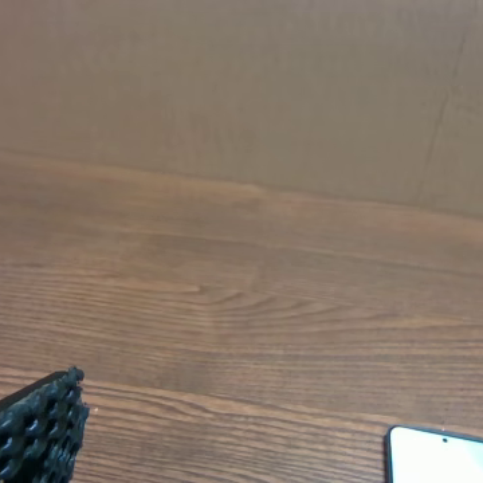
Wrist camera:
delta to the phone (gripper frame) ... Right by 9.3 centimeters / down by 16.8 centimeters / forward by 11.4 centimeters.
